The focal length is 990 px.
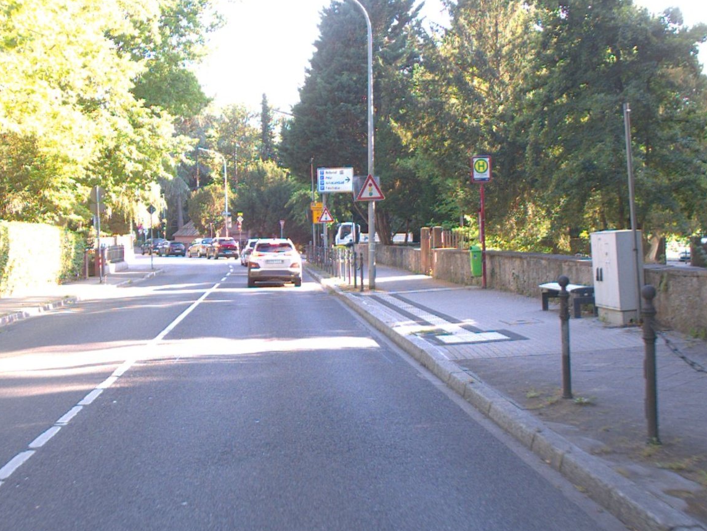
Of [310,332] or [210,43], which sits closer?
[310,332]

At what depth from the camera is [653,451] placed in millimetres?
6857

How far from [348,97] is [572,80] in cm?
3262

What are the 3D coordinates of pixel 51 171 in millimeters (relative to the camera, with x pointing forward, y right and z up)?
(37039, -11449, 3380)

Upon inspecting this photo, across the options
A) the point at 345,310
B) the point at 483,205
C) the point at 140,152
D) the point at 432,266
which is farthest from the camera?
the point at 140,152

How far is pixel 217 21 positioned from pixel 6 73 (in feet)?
84.1

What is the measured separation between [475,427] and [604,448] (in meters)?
1.66

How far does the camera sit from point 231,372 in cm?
1203

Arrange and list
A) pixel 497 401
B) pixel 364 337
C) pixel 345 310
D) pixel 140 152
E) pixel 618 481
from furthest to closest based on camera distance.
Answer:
pixel 140 152
pixel 345 310
pixel 364 337
pixel 497 401
pixel 618 481

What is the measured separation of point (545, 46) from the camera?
23.0 m

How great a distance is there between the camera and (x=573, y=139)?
23370mm

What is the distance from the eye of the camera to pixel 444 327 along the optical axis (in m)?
16.1

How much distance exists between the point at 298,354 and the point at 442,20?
19.6m

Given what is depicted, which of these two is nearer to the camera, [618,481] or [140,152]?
[618,481]

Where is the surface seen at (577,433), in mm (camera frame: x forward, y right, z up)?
(7633, 1673, -1200)

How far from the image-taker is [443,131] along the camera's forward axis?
3132cm

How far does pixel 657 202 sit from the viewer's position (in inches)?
887

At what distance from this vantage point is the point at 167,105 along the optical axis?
1973 inches

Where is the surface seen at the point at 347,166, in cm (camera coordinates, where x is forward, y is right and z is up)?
(5887, -35, 557)

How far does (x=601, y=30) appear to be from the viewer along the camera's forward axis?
23.1 meters

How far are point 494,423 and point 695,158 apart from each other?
48.2 feet

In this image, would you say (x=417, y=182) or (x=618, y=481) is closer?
(x=618, y=481)

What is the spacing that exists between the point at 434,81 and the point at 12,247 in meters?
13.9
